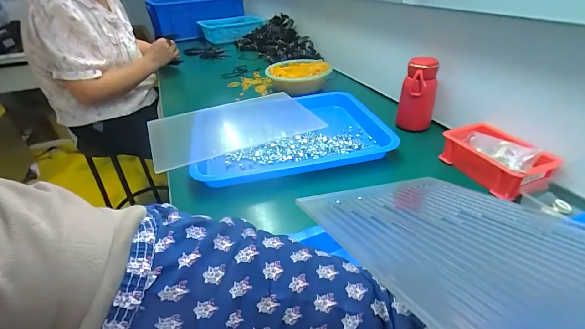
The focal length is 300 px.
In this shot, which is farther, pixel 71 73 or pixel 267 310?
pixel 71 73

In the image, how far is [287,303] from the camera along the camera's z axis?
21.9cm

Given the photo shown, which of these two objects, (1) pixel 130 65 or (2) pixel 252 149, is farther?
(1) pixel 130 65

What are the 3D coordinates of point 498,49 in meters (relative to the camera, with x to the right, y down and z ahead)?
(0.362, -0.201, 0.526)

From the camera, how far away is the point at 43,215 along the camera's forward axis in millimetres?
172

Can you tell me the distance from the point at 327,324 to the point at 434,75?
53.7cm

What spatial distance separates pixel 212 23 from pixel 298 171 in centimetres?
132.6

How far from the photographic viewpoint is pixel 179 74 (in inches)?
43.98

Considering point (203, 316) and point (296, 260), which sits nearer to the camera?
point (203, 316)

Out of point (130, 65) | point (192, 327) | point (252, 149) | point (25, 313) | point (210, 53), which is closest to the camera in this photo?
point (25, 313)

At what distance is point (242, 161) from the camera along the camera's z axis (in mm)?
584

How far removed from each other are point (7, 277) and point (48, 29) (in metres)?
0.905

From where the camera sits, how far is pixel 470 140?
21.20 inches

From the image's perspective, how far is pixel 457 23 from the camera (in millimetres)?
544

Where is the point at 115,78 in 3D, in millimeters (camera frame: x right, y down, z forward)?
(-570, -278, 965)

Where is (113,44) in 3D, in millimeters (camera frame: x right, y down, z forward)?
(-571, -383, 957)

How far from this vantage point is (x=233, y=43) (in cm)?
146.0

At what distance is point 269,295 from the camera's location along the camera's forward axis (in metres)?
0.215

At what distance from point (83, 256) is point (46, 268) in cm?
1.7

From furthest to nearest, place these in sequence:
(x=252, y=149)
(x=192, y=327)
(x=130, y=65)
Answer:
(x=130, y=65)
(x=252, y=149)
(x=192, y=327)

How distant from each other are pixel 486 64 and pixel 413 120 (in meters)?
0.165

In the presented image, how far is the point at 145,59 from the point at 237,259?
1024mm

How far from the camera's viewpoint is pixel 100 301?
0.171m
